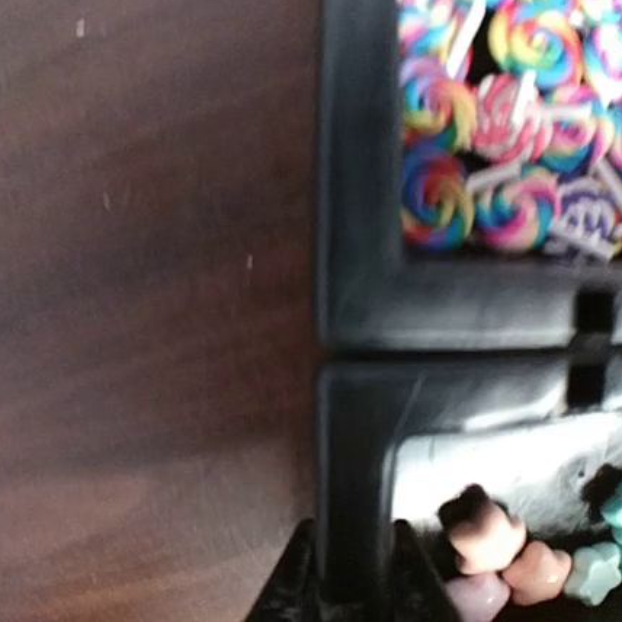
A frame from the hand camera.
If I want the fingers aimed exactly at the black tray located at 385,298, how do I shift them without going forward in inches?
0.1 inches to the right, 2.5 inches up

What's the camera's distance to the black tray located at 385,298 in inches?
around 2.1 inches

